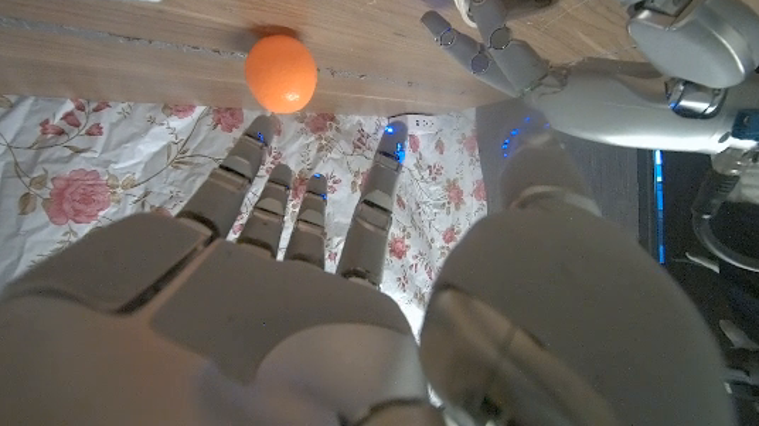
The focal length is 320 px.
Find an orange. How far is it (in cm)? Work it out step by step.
Location: (282, 71)
Edges: (245, 74), (316, 74)
Apparent size = 316 - 245 = 71 px
Actual size ≈ 7.0 cm
Distance from the camera = focal length × actual size / apparent size = 320 × 7.0 / 71 = 31.5 cm
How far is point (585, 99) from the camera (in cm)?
20.6
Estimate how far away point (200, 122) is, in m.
0.592
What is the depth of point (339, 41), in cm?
35.0
